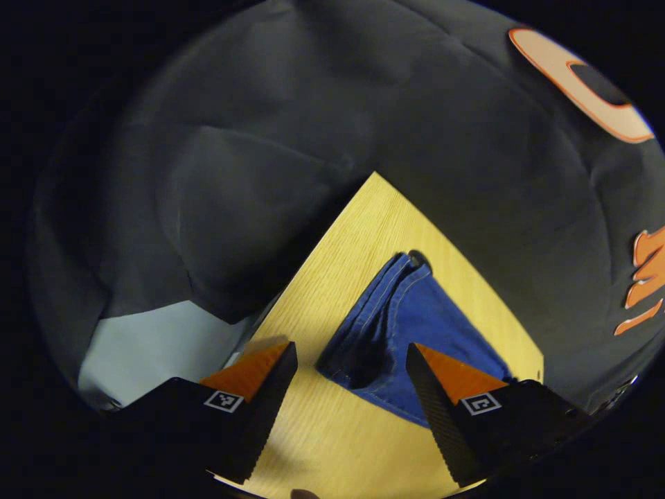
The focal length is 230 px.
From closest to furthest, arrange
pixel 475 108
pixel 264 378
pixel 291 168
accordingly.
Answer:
pixel 264 378 < pixel 475 108 < pixel 291 168

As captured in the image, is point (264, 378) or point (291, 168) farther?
point (291, 168)

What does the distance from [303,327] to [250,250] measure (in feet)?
1.008

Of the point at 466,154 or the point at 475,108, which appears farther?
the point at 466,154

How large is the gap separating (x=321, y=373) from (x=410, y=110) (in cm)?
39.0

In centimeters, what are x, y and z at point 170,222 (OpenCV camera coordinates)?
(-30.8, -6.0, 33.6)

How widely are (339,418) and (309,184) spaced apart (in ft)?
1.294

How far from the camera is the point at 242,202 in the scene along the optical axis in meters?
0.367

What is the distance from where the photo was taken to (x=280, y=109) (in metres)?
0.280

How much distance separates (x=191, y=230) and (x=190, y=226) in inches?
0.40

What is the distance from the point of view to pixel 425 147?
29.7 centimetres

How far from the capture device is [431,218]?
39.6 cm

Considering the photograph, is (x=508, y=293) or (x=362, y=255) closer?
(x=362, y=255)

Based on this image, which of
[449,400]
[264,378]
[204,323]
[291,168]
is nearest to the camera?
[449,400]

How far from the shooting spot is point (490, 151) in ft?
0.796

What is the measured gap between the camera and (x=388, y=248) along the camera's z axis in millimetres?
292

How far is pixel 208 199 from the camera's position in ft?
1.105

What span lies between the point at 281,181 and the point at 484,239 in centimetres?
40.7

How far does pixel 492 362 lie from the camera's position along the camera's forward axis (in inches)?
10.61

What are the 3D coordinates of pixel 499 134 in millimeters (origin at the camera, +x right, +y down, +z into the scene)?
(238, -197, 214)

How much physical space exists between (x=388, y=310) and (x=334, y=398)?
0.388 ft

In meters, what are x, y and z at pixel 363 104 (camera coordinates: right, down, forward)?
(0.041, -0.258, 0.276)

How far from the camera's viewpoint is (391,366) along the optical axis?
17.7 centimetres
